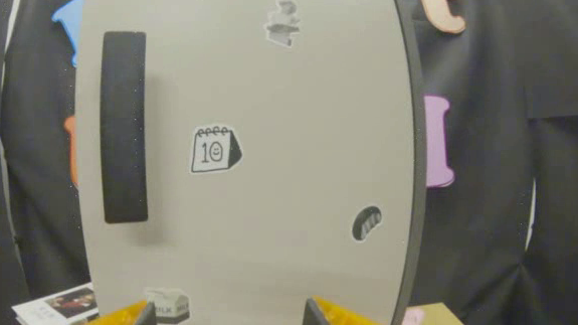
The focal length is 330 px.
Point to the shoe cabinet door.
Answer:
(251, 143)

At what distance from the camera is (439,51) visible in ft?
3.184

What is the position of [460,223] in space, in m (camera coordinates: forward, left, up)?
(0.973, -0.582, -0.213)

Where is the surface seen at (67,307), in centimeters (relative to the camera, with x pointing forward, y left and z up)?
(52.7, 46.5, -36.0)

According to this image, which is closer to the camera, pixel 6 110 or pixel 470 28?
pixel 6 110

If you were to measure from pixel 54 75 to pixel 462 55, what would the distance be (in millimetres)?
1365

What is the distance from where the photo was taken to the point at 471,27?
96.1cm

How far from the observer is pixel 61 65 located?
0.852 m

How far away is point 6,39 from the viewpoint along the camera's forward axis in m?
0.781

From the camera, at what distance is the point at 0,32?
2.456 ft

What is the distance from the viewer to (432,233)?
976mm

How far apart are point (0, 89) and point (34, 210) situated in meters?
0.513

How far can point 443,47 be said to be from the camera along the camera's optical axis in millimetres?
970

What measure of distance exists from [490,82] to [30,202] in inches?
63.83

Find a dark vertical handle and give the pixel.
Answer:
[123, 126]

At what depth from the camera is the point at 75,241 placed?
2.709 ft

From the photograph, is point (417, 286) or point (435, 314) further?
point (417, 286)

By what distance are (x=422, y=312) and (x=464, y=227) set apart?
37.8cm
